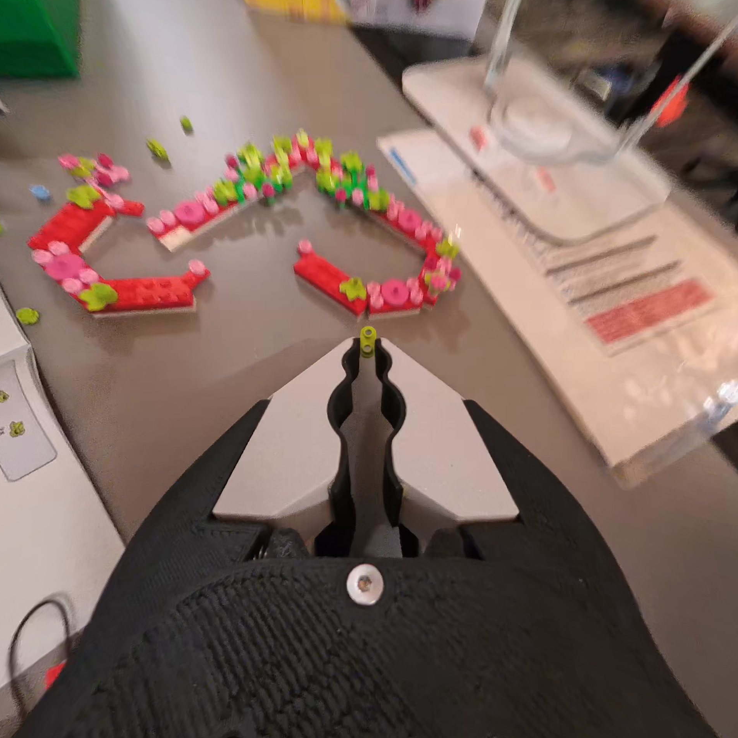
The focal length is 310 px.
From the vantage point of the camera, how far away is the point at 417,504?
68mm

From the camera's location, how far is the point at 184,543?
5.9 centimetres

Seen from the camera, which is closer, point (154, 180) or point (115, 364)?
point (115, 364)

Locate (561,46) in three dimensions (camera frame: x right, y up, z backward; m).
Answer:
(1.388, 2.324, -2.238)

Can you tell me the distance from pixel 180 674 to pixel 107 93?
35.1 centimetres

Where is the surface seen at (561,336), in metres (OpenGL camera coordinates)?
(0.122, 0.020, -0.198)

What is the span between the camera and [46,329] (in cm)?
15.4

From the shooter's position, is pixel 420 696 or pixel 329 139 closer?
pixel 420 696

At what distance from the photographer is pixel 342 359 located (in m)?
0.116

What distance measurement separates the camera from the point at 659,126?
2.004m

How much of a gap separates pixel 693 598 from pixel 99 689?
0.228 m

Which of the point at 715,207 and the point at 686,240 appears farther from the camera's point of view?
the point at 715,207

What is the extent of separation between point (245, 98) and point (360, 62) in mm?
126

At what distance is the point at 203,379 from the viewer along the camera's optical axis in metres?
0.156

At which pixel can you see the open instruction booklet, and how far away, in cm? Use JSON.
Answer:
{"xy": [21, 439], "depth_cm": 12.8}

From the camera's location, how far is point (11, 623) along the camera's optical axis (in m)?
0.110

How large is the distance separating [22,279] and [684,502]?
371 millimetres

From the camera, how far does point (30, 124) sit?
206mm
